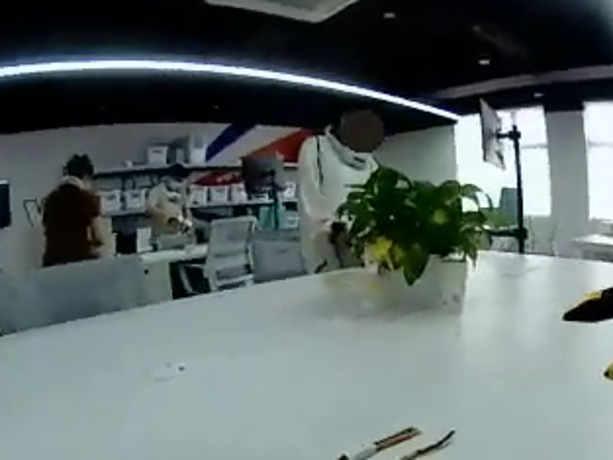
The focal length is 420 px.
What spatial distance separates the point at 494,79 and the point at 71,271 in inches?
213.11

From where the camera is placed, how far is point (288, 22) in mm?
3735

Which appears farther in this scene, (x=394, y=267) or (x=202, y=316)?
(x=202, y=316)

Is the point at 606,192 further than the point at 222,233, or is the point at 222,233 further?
the point at 606,192

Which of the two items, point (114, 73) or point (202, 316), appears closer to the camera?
point (202, 316)

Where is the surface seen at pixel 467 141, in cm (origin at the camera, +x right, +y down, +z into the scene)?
(237.4, -140.3, 583.9)

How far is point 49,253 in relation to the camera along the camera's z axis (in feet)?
7.331

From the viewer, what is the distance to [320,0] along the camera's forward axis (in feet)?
9.225

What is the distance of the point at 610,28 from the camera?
2.901m

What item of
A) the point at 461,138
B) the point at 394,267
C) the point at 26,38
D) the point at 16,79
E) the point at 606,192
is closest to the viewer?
the point at 394,267

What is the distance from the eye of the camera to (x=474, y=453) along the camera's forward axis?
32.9 centimetres

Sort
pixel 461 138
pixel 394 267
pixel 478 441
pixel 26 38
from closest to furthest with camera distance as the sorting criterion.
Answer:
1. pixel 478 441
2. pixel 394 267
3. pixel 26 38
4. pixel 461 138

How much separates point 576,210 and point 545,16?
8.930 ft

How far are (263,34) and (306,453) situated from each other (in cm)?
426.9

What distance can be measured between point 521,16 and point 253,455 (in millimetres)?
4215

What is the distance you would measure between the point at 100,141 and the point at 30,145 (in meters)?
1.086

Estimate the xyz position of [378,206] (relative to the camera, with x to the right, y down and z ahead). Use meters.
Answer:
(0.161, -0.055, 0.920)

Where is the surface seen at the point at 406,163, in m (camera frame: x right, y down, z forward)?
(1.630, -1.138, 6.699)

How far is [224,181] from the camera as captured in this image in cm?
616.5

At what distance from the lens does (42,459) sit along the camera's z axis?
34.1 centimetres

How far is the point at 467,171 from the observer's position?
19.144ft

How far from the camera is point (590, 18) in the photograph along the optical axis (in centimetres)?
286.8

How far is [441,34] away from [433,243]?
3.824 m
